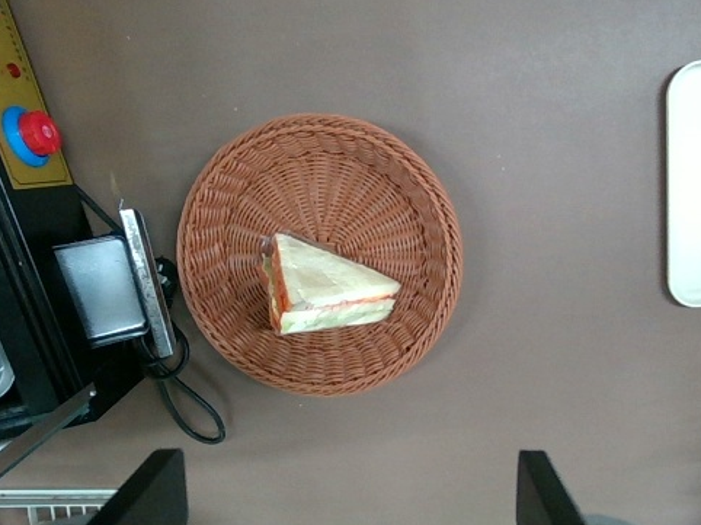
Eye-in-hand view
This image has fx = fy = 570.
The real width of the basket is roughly 11.4 inches.
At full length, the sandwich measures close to 4.9 inches.
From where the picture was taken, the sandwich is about 21.1 inches away.
